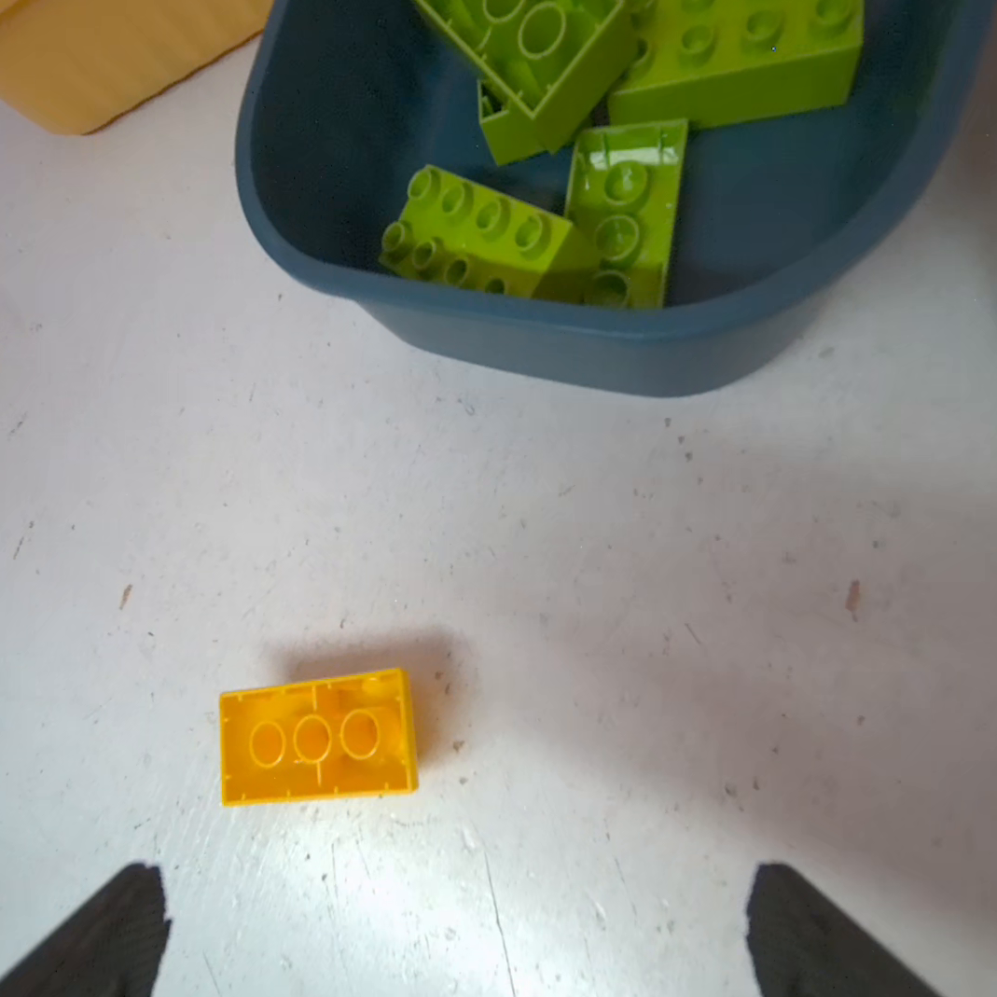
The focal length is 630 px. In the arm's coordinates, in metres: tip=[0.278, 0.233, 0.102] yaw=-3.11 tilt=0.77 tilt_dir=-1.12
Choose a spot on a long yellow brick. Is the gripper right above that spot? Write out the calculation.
Long yellow brick: at (316, 737)
Going straight down, the gripper lands at: (558, 801)
Error right in the image ≈ -0.066 m
Error up in the image ≈ 0.017 m
Image right, in the arm's axes = (cos(yaw), sin(yaw)) = (cos(-3.11), sin(-3.11)) = (-1.000, -0.032)
Image up, in the arm's axes = (-sin(yaw), cos(yaw)) = (0.032, -1.000)
Move = error right × image right + error up × image up = -0.066 × (-1.000, -0.032) + 0.017 × (0.032, -1.000) = (0.067, -0.015) m
Target = tip + move = (0.278, 0.233) + (0.067, -0.015) = (0.345, 0.218) m
Distance to move = √(0.067² + (-0.015)²) = 0.069 m
Lined up (within 0.02 m)? 0.069 ≥ 0.02, so no
